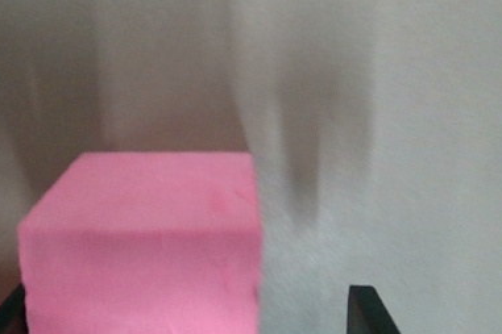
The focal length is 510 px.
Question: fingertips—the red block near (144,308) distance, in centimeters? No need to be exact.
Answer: approx. 5 centimeters

